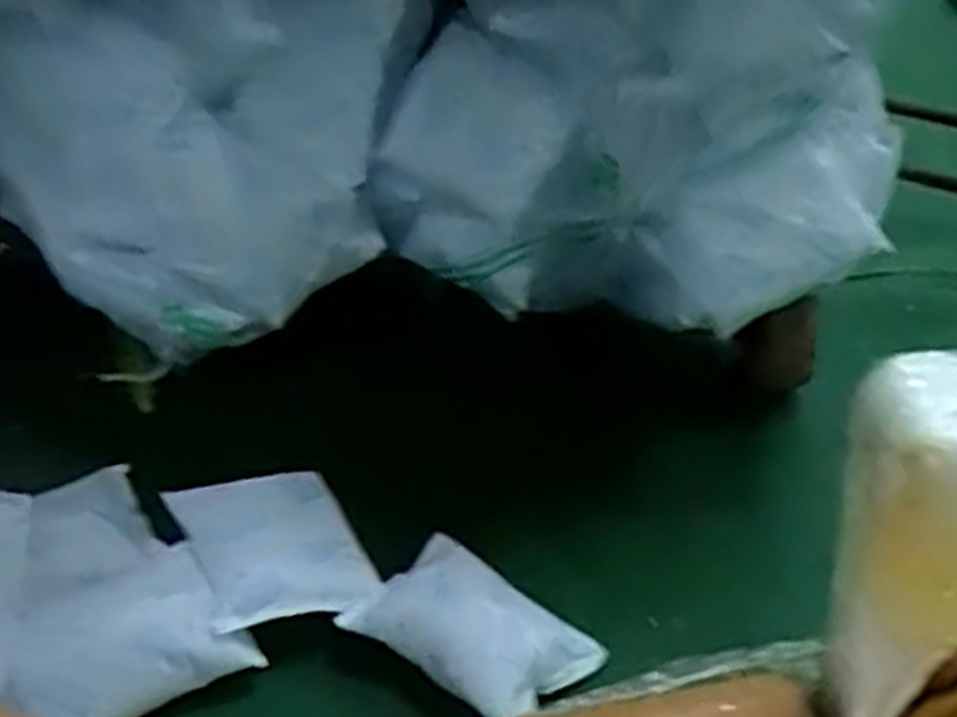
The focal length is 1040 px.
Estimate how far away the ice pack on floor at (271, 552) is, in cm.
76.5
